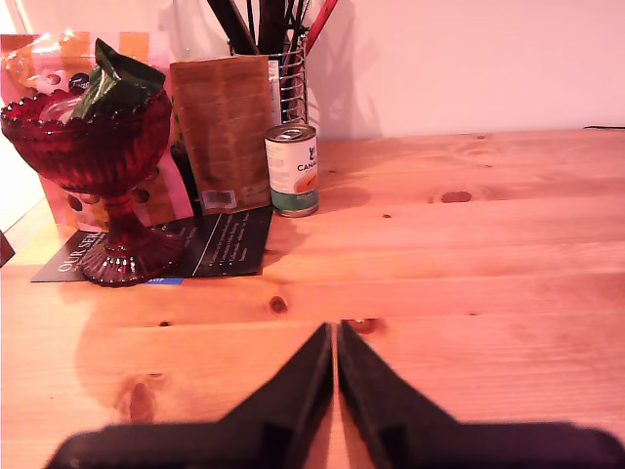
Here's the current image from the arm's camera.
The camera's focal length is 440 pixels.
In this image, the depth of the brown box at column 223, row 132 is roughly 49.4 cm.
Straight-line distance, pixel column 491, row 26 to pixel column 62, row 436: 71.3 cm.
Pixel column 518, row 293 has a depth from the camera of 35.9 cm.
In the real scene, pixel column 180, row 111 and the brown box at column 223, row 132 are separated by 4.9 cm, point to point.
Pixel column 62, row 436 has a depth from the camera of 27.2 cm.
Measured from the camera, pixel column 180, row 111 is 47.0 cm away.
